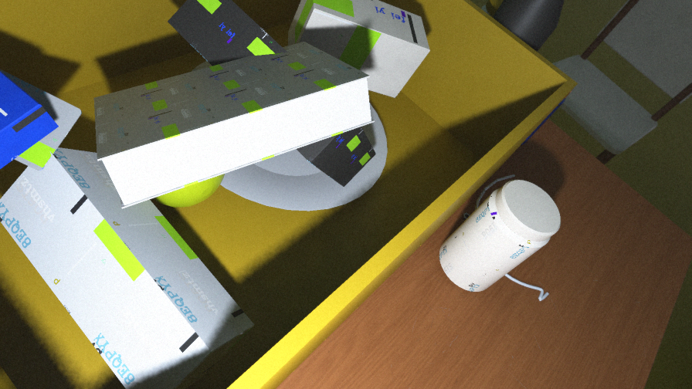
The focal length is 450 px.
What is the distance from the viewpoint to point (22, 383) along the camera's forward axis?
338mm

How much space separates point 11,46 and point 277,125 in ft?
0.99

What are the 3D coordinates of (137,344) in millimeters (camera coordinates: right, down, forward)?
(-144, 104, 313)

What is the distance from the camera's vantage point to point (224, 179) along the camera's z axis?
0.48 metres

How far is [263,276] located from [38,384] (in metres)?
0.20

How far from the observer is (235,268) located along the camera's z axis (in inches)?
17.55

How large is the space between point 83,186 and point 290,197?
215 millimetres

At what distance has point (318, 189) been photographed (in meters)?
0.52

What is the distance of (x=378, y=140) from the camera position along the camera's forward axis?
1.969ft

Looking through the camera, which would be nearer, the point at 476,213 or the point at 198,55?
the point at 476,213

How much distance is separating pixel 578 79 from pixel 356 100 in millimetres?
1801

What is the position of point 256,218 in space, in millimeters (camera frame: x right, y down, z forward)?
(-96, 26, 486)

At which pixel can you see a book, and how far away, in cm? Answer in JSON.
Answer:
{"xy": [225, 119], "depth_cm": 29.0}

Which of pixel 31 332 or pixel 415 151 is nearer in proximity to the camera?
pixel 31 332

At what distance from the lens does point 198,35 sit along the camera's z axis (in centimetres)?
41.3

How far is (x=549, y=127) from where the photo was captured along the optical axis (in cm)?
78.8

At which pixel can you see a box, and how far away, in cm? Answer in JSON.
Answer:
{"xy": [121, 273], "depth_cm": 31.7}

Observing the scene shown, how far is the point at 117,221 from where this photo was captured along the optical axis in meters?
0.33

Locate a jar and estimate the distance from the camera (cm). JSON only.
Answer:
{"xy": [500, 235], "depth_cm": 44.5}

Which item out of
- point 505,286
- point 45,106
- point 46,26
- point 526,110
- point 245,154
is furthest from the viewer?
point 526,110
